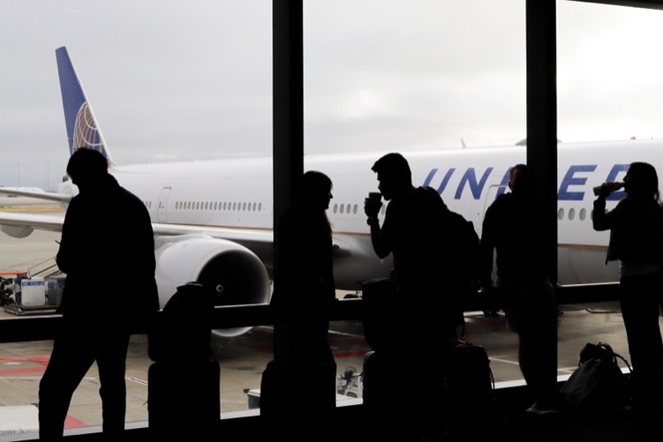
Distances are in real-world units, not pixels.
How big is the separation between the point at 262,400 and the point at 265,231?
588 cm

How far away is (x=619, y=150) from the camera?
29.3 ft

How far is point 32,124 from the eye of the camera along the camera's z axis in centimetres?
609

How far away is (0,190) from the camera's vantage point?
39.6 feet

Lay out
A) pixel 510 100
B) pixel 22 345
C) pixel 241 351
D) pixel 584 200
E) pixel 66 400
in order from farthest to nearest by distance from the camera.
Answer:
pixel 241 351, pixel 584 200, pixel 510 100, pixel 22 345, pixel 66 400

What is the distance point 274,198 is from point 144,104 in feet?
8.89

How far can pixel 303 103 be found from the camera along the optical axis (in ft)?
15.6

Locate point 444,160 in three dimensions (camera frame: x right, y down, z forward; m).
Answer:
(1.26, -0.68, 10.43)

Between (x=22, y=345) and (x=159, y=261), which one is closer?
(x=22, y=345)

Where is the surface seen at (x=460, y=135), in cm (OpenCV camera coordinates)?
(163, -109, 1184)

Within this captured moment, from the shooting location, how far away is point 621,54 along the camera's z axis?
21.2 ft

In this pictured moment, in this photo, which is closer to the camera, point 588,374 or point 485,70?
point 588,374

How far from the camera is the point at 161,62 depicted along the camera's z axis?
23.2 ft

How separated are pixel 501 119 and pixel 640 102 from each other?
4.21 feet

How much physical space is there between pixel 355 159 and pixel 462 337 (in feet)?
20.3

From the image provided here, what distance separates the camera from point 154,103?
735 centimetres

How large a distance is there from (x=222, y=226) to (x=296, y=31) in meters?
7.59

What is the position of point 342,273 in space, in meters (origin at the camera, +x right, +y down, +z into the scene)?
(0.13, 0.61, 10.89)

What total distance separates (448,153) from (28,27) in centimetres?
638

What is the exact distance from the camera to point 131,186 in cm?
1470

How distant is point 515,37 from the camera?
18.4 ft

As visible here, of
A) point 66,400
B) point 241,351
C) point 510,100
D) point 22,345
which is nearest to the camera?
point 66,400
